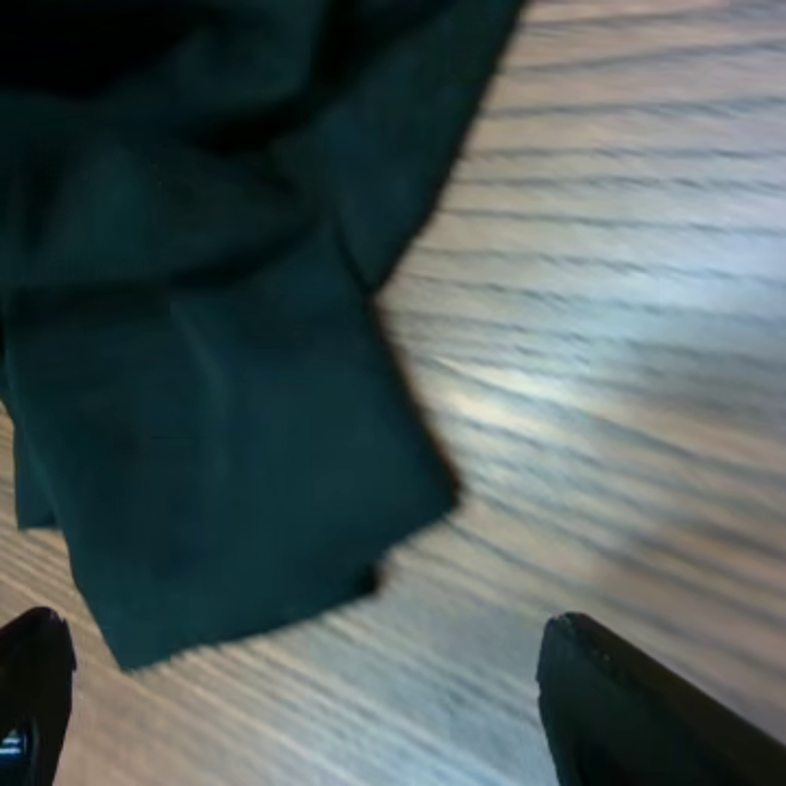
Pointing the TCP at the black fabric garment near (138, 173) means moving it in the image up.
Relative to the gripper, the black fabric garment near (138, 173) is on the left.
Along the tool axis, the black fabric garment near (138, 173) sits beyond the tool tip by eleven centimetres.
